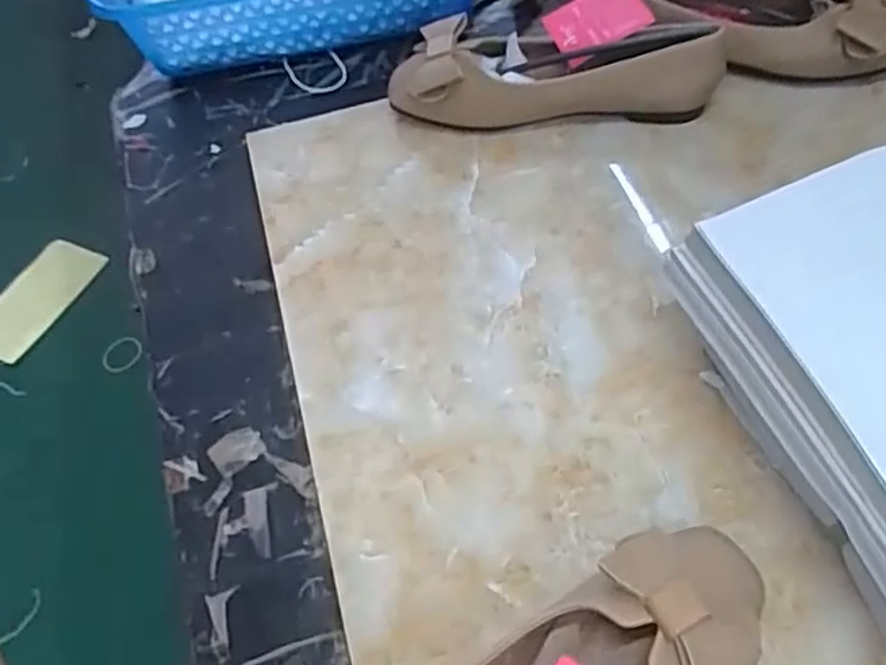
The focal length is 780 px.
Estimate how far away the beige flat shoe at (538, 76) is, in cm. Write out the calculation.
Opposite edges: (391, 74), (721, 82)
Real size across the view ≈ 25.2 cm
Apparent size = √((721 − 391)² + (82 − 74)²) = 330 px
Distance = focal length × real size / apparent size = 780 × 25.2 / 330 = 59.6 cm
